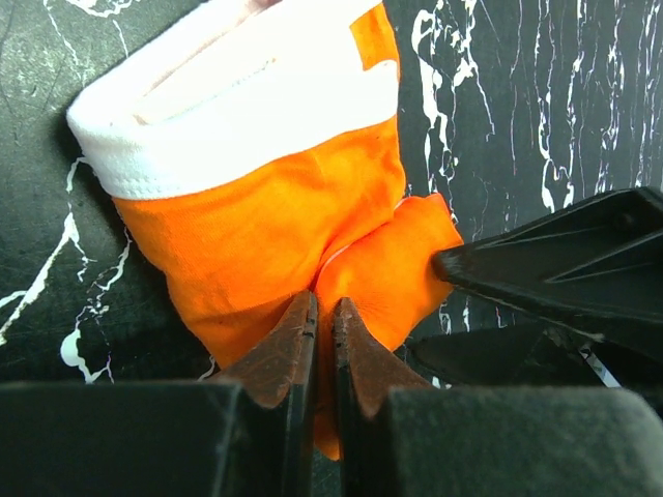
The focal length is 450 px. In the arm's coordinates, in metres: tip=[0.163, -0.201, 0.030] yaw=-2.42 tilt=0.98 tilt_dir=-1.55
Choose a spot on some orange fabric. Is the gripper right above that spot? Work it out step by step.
Orange fabric: pixel (240, 240)
Going straight down, the gripper lands at: (280, 291)
Error right in the image ≈ -0.031 m
Error up in the image ≈ 0.026 m
Image right, in the arm's axes = (cos(yaw), sin(yaw)) = (cos(-2.42), sin(-2.42)) = (-0.751, -0.661)
Image up, in the arm's axes = (-sin(yaw), cos(yaw)) = (0.661, -0.751)
Move = error right × image right + error up × image up = -0.031 × (-0.751, -0.661) + 0.026 × (0.661, -0.751) = (0.040, 0.001) m
New position = tip + move = (0.163, -0.201) + (0.040, 0.001) = (0.203, -0.200) m
Distance to move = √(0.040² + 0.001²) = 0.040 m
Lined up (within 0.02 m)? 0.040 ≥ 0.02, so no
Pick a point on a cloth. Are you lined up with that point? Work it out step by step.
Cloth: pixel (234, 128)
Going straight down, the gripper lands at: (280, 291)
Error right in the image ≈ -0.034 m
Error up in the image ≈ 0.055 m
Image right, in the arm's axes = (cos(yaw), sin(yaw)) = (cos(-2.42), sin(-2.42)) = (-0.751, -0.661)
Image up, in the arm's axes = (-sin(yaw), cos(yaw)) = (0.661, -0.751)
Move = error right × image right + error up × image up = -0.034 × (-0.751, -0.661) + 0.055 × (0.661, -0.751) = (0.062, -0.019) m
New position = tip + move = (0.163, -0.201) + (0.062, -0.019) = (0.225, -0.220) m
Distance to move = √(0.062² + (-0.019)²) = 0.065 m
Lined up (within 0.02 m)? 0.065 ≥ 0.02, so no
